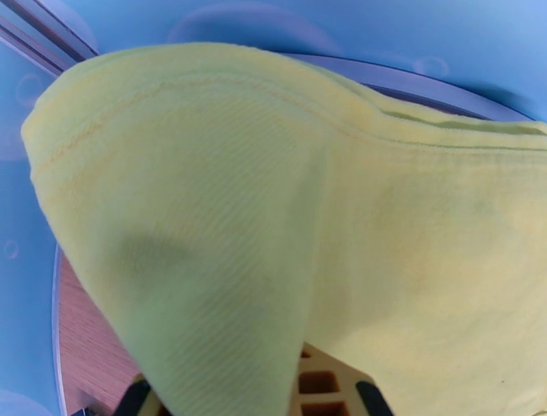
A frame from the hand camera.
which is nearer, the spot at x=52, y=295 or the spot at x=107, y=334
The spot at x=107, y=334.

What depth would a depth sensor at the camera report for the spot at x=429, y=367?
134 millimeters.

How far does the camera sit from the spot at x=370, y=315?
139 millimeters.

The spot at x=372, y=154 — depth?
148 millimeters.

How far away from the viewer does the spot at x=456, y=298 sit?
139 millimeters.

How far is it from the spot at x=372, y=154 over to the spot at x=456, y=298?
106 millimeters.

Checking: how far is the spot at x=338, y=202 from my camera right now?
144 millimeters.

